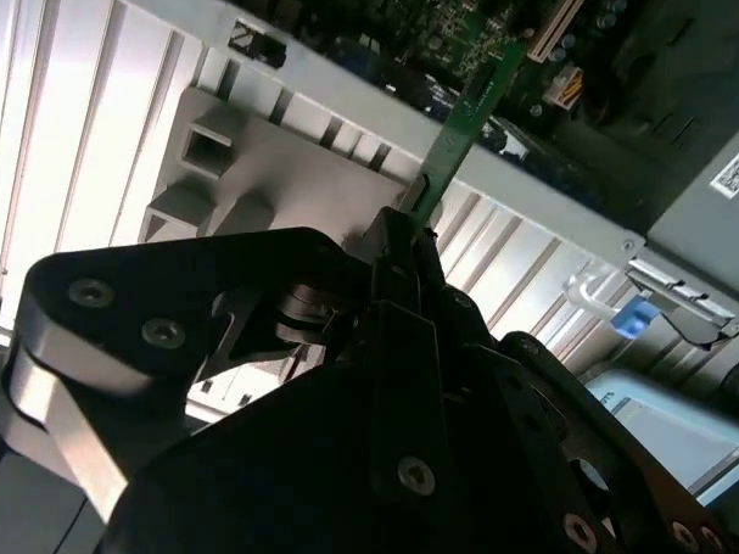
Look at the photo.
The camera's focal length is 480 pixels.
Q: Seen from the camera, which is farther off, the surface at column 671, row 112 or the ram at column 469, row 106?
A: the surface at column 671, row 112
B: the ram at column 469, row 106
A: A
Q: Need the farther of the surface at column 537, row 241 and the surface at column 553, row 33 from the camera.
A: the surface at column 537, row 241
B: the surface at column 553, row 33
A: A
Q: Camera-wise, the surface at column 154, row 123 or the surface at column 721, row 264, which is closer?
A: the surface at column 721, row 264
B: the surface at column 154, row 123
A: A
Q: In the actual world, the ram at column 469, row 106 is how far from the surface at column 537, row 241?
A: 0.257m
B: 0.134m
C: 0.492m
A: A
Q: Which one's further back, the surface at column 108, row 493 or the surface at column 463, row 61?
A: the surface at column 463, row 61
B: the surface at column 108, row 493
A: A
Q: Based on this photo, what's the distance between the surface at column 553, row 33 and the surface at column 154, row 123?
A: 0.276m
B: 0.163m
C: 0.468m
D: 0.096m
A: A
